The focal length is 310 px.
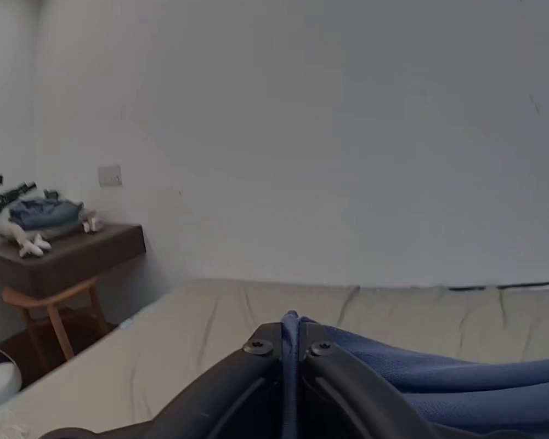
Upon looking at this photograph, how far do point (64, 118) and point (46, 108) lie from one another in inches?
9.63

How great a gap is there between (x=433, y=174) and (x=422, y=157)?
0.224 ft

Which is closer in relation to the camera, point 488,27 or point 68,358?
point 488,27

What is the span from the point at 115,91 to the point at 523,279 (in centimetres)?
189.8

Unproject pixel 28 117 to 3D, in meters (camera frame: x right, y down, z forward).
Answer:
(-1.608, -0.615, 1.547)

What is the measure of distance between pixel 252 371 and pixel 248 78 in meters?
1.129

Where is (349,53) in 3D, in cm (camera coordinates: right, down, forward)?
(24.7, -55.1, 92.4)

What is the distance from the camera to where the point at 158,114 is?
4.027 ft

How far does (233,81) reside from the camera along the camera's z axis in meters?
1.082

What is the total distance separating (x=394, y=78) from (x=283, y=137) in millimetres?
432

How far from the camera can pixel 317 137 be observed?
1030 millimetres

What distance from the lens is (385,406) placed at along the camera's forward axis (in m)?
0.063

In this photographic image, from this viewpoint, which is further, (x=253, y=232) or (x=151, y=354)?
(x=253, y=232)

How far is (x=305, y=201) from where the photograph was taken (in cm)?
109.8

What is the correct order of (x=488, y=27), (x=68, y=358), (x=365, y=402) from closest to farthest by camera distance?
(x=365, y=402), (x=488, y=27), (x=68, y=358)

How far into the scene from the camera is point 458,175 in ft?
2.947

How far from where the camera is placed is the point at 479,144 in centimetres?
85.0

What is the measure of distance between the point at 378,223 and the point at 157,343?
2.650 feet

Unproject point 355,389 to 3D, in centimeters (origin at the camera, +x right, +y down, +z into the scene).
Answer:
(2.0, 4.4, 7.2)

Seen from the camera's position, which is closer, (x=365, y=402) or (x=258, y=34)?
(x=365, y=402)

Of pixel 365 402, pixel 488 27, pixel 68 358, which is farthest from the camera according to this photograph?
pixel 68 358

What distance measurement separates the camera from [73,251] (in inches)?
41.40

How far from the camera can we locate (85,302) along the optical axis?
1.306 metres
